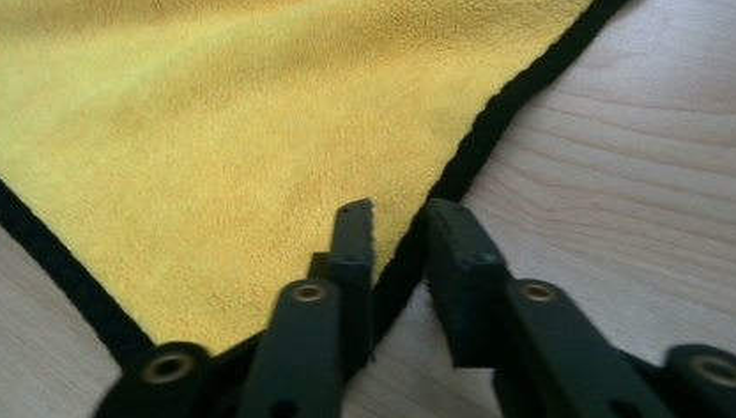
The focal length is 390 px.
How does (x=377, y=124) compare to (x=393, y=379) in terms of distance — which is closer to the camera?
(x=393, y=379)

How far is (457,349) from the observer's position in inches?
2.98

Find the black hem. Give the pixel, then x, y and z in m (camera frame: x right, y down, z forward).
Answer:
(489, 121), at (0.038, -0.027, 0.119)

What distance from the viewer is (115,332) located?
9.9 centimetres

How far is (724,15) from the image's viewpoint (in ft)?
0.462

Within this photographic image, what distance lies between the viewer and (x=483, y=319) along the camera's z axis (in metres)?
0.074

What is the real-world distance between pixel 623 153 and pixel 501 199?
0.042 metres

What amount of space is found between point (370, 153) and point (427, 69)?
0.043 m

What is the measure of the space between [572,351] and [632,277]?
0.217 ft

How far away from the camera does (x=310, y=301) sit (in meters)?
0.068

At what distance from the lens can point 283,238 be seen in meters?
0.103

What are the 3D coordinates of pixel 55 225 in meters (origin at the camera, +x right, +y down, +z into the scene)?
(-0.102, 0.006, 0.125)

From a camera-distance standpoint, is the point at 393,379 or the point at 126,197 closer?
the point at 393,379

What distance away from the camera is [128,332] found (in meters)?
0.097

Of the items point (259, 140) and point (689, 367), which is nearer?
point (689, 367)

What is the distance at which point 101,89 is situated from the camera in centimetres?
16.2

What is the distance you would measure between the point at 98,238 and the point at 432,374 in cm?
10.7

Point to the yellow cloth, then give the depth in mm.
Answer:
(214, 130), 135 mm

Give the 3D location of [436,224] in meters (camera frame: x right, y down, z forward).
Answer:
(0.016, 0.003, 0.088)
